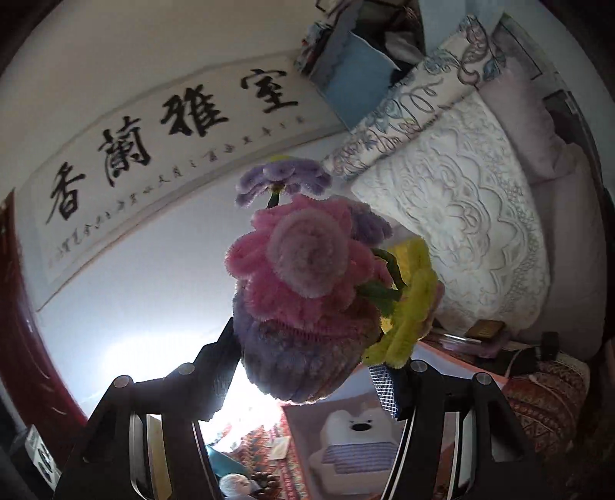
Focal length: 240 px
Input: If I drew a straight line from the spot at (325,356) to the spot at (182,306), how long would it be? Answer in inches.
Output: Approximately 26.7 inches.
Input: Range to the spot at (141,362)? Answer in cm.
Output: Approximately 60.6 centimetres.
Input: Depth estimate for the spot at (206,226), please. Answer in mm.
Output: Approximately 640 millimetres.
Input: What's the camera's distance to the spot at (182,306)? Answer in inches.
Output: Approximately 25.0 inches.
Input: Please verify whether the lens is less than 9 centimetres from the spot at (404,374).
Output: Yep.
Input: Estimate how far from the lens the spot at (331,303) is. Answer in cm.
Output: Approximately 7.3 centimetres.
